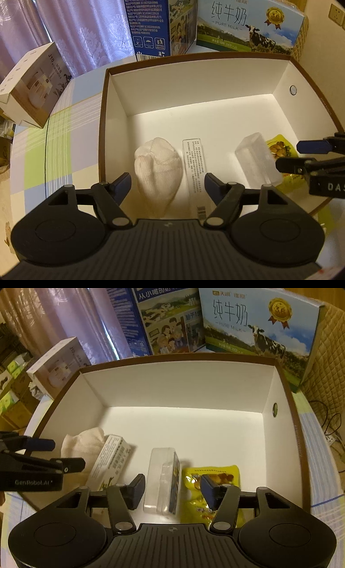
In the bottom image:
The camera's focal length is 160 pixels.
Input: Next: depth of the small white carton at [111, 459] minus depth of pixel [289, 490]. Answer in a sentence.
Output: My estimate is 112 millimeters.
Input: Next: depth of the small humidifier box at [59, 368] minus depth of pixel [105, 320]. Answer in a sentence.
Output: My estimate is -628 millimeters.
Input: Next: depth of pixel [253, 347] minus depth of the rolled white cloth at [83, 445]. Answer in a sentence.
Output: My estimate is 65 millimeters.
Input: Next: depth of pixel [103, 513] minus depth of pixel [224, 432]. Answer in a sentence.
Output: My estimate is -67 millimeters.
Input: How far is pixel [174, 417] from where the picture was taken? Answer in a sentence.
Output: Its depth is about 305 millimeters.
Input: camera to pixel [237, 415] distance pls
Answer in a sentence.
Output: The camera is 281 millimeters from pixel [237, 415].
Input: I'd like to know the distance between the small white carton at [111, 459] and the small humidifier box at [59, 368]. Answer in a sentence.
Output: My estimate is 387 millimeters.
